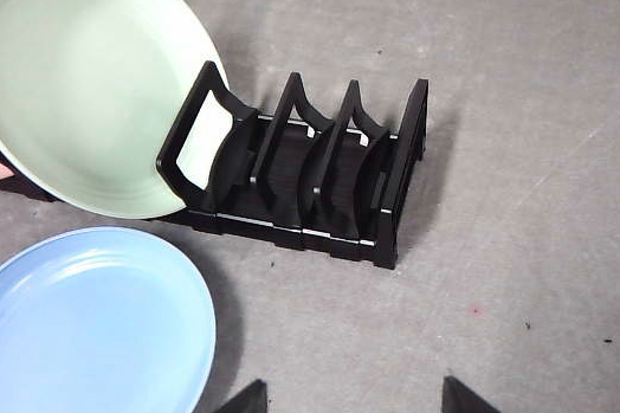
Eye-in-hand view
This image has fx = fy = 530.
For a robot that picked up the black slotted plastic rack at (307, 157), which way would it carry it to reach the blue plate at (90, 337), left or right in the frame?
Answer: left
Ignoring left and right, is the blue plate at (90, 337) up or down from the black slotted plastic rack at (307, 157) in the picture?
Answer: down
